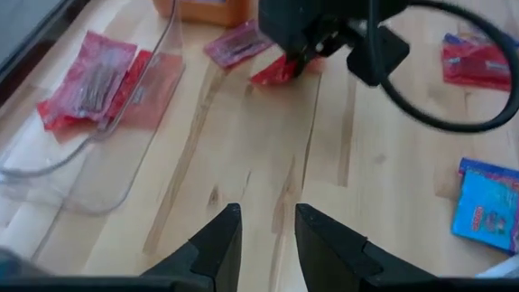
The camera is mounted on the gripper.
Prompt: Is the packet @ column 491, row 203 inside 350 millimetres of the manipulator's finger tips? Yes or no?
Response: Yes.

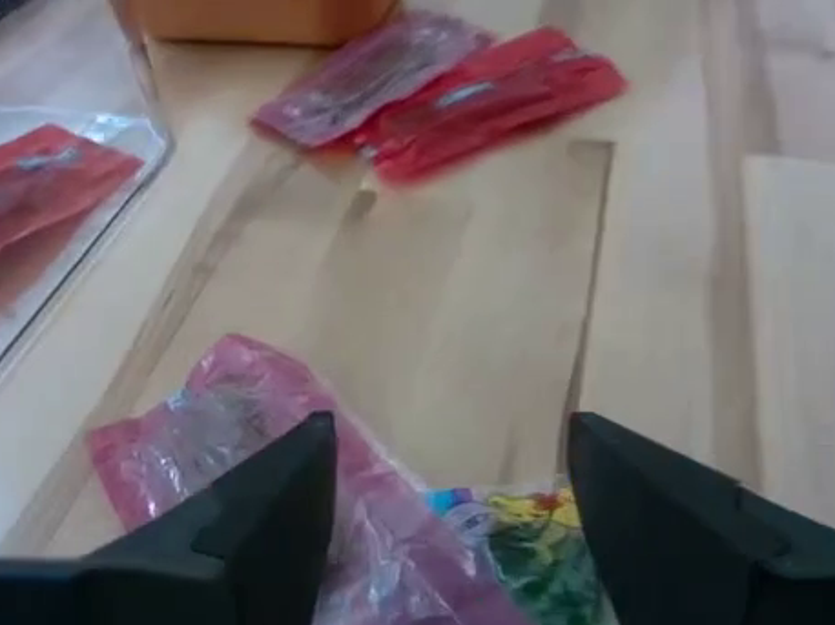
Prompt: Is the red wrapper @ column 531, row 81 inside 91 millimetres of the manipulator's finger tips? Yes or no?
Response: No.

